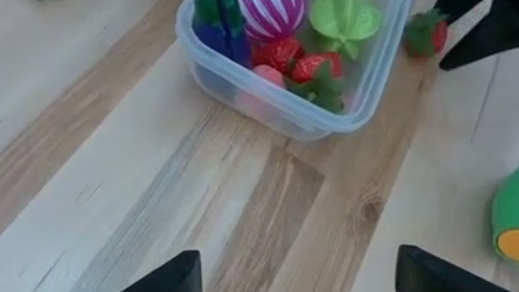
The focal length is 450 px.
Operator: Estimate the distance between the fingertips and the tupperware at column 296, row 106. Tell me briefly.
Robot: roughly 14.7 cm
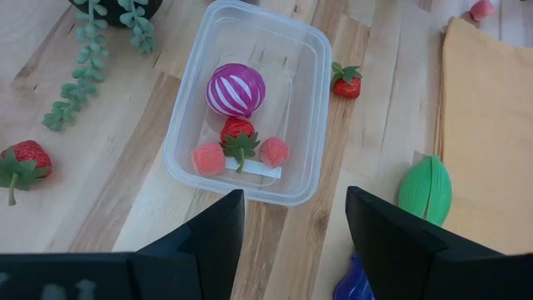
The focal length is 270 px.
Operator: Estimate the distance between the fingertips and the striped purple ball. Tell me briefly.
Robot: roughly 13.8 cm
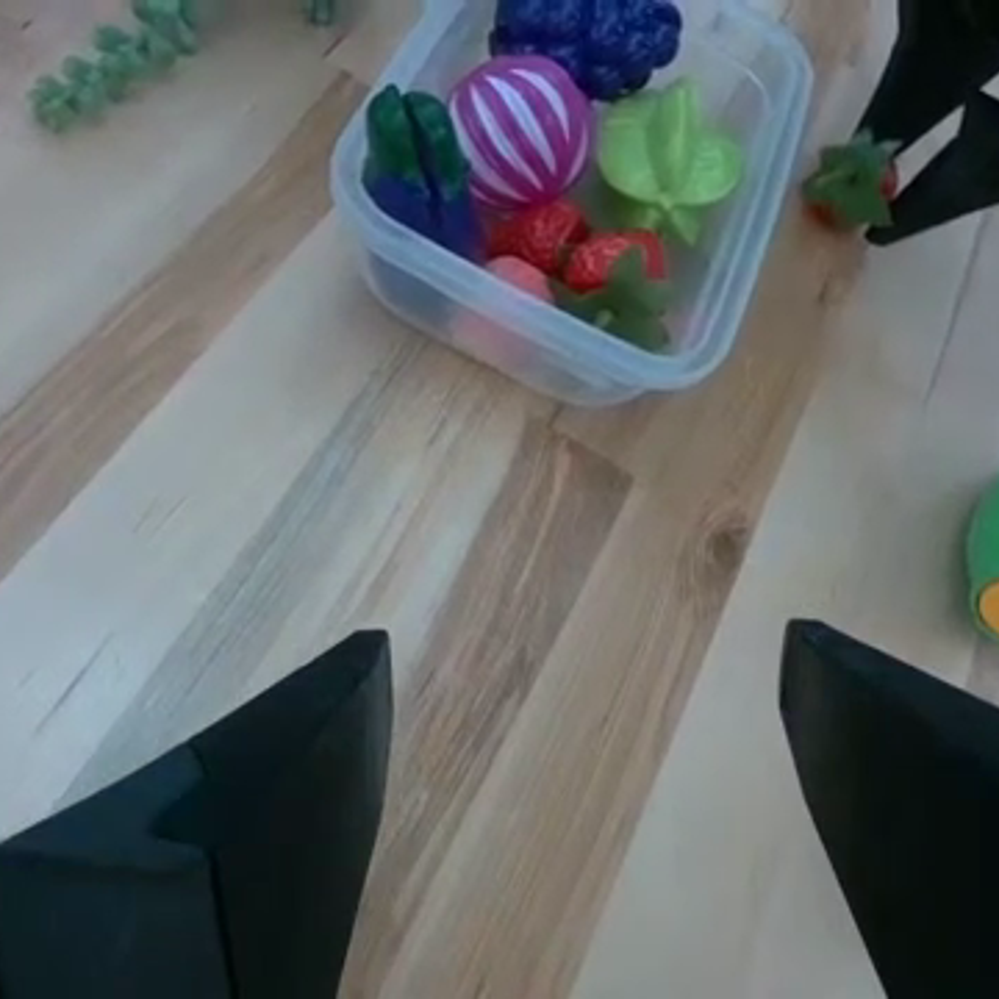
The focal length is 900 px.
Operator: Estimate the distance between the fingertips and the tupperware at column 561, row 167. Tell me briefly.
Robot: roughly 21.5 cm
